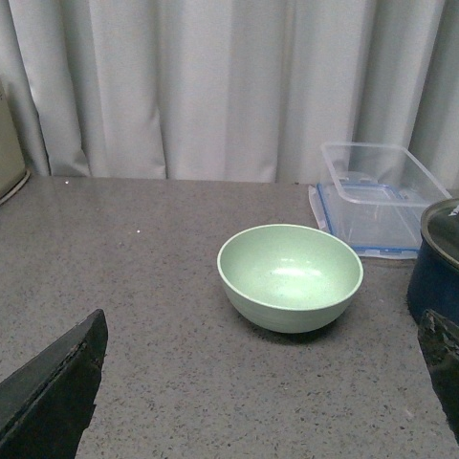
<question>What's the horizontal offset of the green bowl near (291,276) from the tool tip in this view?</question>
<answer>right: 0.064 meters</answer>
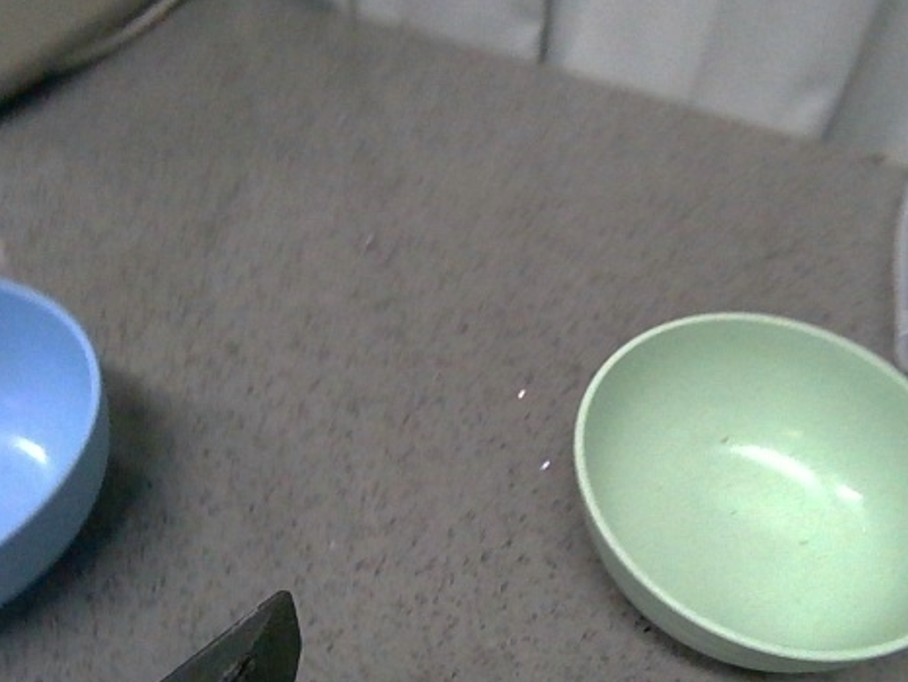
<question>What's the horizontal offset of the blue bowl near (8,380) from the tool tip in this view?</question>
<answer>left: 0.205 meters</answer>
